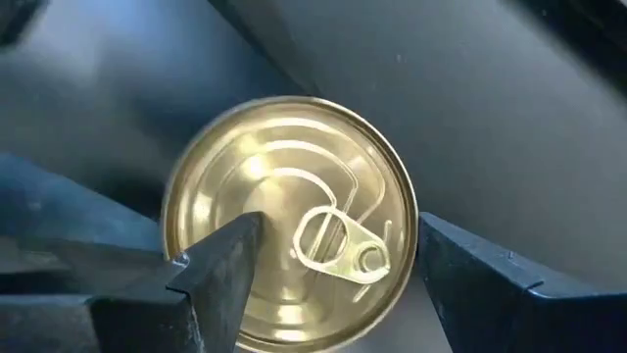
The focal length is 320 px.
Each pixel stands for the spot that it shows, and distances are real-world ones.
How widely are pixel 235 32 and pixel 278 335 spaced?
137mm

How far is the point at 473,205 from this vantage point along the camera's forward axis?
14.2 cm

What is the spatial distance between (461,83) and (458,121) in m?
0.018

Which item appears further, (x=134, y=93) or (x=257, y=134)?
(x=134, y=93)

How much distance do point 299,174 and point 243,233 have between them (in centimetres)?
3.3

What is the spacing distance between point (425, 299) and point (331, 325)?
52 mm

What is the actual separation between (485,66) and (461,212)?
69 mm

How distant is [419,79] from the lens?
0.149 metres

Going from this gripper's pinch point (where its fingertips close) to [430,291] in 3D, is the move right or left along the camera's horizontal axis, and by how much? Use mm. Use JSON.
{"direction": "right", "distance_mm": 25}

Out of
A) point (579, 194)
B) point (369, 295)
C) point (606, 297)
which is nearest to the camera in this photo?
point (606, 297)

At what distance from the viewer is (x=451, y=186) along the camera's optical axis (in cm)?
14.3

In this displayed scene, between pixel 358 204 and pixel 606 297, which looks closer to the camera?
pixel 606 297

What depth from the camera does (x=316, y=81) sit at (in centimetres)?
15.1

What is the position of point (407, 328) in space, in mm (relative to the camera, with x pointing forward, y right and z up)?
(139, 42, -66)

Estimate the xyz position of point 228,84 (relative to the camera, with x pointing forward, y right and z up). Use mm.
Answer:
(154, -40, 45)

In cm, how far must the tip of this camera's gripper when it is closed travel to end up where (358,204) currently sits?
1.1

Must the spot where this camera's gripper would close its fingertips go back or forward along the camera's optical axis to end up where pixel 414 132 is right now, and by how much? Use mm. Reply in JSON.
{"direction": "forward", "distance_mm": 37}

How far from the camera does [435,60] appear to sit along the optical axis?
149 mm

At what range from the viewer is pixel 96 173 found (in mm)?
154

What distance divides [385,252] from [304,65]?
0.095 metres

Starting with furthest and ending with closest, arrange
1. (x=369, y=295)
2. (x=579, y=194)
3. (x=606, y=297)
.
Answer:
1. (x=579, y=194)
2. (x=369, y=295)
3. (x=606, y=297)

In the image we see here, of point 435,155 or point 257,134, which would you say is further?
point 435,155

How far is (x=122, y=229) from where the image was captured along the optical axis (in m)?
0.124

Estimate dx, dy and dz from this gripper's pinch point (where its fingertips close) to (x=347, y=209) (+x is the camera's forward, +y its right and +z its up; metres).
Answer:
(0.002, 0.002, 0.007)

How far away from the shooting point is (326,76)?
0.151 m

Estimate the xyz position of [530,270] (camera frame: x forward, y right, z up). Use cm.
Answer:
(6.6, 4.6, -2.0)

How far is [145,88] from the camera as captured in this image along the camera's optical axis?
0.516 feet
